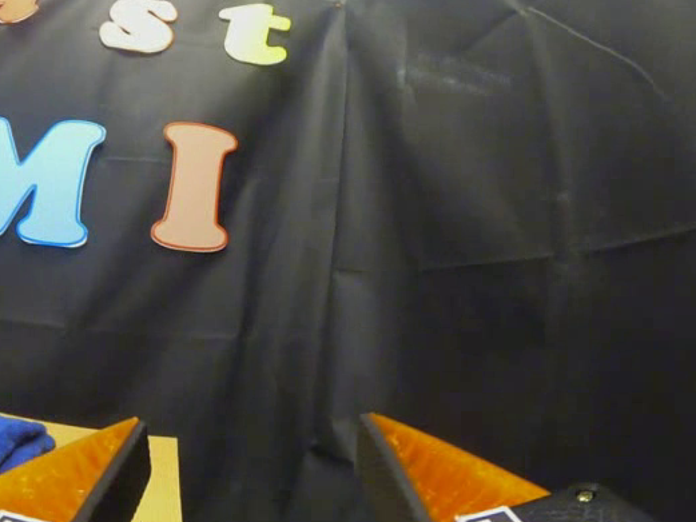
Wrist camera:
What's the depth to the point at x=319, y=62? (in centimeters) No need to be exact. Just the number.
72
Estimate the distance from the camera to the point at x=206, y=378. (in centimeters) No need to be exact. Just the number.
66
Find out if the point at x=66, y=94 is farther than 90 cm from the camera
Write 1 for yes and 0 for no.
0
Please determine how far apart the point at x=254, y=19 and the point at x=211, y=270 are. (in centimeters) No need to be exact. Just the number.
54
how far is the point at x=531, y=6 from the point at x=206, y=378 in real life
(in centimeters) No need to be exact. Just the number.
87
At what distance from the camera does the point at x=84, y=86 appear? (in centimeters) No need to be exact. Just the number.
61
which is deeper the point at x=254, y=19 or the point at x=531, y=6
point at x=254, y=19
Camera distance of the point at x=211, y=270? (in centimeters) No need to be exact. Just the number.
67
